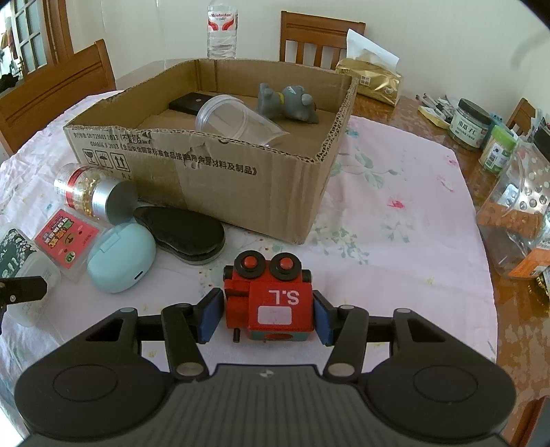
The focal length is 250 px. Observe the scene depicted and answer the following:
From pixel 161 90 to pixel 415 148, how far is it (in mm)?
360

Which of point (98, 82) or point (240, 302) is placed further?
point (98, 82)

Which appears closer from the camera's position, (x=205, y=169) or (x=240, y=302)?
(x=240, y=302)

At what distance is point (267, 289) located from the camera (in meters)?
0.128

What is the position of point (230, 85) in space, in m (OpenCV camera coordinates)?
(-0.055, -0.231, 0.343)

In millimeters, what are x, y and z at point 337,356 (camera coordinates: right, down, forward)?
(19, 33, 63)

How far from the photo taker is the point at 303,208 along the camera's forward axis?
0.155 metres

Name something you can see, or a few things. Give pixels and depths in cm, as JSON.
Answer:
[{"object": "red toy train", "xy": [270, 299], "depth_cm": 12.5}]

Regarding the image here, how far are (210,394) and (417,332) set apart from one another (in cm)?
7.2

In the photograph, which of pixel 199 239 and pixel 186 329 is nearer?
pixel 186 329

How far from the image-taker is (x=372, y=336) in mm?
88

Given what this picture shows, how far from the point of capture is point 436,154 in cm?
29.5

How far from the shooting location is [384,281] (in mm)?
174

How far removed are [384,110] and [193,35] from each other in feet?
4.077

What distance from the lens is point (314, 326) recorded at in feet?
0.394

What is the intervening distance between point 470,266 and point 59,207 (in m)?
0.423

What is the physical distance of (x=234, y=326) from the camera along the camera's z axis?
0.438ft

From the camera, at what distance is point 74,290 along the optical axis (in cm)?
15.7
